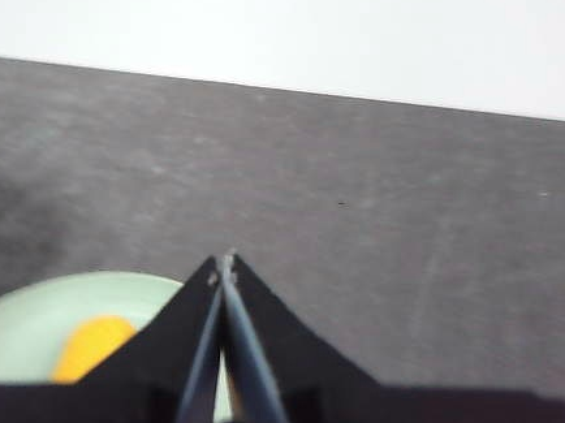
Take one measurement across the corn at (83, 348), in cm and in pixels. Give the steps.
Actual size ≈ 4.9 cm
Opposite edges: (52, 375), (121, 317)
Size in the image = √((121 - 52)² + (375 - 317)²) = 90 px
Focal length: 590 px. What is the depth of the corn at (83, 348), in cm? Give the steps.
Distance = focal length · actual size / size in the image = 590 · 4.9 / 90 = 32.1 cm
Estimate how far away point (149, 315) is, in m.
0.40
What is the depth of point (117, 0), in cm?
82.7
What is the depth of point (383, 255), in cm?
47.7
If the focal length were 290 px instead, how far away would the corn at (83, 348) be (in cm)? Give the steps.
Distance = focal length · actual size / size in the image = 290 · 4.9 / 90 = 15.8 cm
